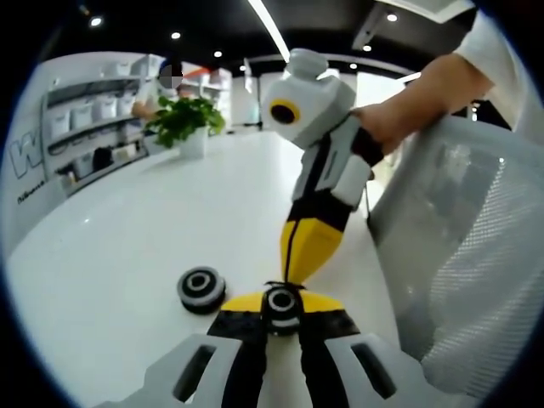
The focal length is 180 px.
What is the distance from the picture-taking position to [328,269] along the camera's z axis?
0.168 m

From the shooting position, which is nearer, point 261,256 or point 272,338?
point 272,338

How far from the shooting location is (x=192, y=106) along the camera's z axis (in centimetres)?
58.5

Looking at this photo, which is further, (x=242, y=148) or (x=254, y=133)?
(x=254, y=133)

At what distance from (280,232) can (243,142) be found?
3.084ft

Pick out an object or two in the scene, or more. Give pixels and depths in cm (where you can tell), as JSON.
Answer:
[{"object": "small metal wheel", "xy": [282, 302], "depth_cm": 12.1}, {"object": "black ring", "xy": [203, 288]}]

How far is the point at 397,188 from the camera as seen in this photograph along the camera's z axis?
21.4 cm

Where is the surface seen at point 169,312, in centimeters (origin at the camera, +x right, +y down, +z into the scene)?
(-9.4, 9.0, 11.8)

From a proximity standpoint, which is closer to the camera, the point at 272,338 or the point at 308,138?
the point at 272,338

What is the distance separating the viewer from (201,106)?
0.609m

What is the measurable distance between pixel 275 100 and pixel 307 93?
28 millimetres

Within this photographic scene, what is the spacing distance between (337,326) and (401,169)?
23.3cm

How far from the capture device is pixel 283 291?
123 mm

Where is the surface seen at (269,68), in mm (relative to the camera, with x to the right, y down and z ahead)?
(-246, -4224, 4240)

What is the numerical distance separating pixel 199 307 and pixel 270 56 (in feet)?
17.126

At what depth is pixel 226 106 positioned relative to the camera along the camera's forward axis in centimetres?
404.8

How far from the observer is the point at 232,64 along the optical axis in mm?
3741

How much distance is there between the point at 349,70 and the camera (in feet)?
12.640
